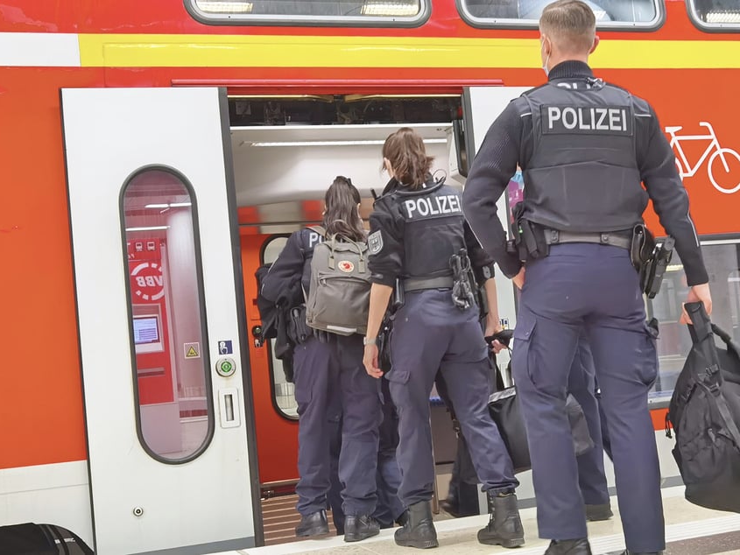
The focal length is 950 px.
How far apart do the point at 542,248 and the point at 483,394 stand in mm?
1122

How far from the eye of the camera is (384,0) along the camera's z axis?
4460 mm

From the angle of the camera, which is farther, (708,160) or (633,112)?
(708,160)

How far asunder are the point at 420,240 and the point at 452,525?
1.23m

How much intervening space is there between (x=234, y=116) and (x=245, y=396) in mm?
2039

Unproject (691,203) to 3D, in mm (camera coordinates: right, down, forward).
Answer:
(1632, -376, 4786)

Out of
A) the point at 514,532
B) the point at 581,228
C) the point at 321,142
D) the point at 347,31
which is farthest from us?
the point at 321,142

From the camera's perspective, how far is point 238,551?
3841 millimetres

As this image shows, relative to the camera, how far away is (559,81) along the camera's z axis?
9.66 feet

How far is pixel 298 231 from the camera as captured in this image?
452 centimetres

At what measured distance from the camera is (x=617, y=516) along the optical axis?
3.99m

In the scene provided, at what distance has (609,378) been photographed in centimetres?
287

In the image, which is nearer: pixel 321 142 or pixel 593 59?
pixel 593 59

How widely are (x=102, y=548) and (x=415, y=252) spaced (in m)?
1.74

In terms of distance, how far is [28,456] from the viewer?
378 cm

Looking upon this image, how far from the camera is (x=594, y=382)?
3.91 m

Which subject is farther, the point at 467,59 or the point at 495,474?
the point at 467,59

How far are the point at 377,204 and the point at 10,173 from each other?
58.9 inches

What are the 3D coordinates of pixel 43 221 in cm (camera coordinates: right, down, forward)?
(-134, -23, 391)

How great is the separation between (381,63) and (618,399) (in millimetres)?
2198

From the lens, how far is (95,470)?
385 cm

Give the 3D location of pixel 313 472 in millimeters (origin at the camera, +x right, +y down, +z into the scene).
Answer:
(-259, 886, 4313)

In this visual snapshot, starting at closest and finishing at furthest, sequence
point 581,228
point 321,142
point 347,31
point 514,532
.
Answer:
point 581,228 < point 514,532 < point 347,31 < point 321,142
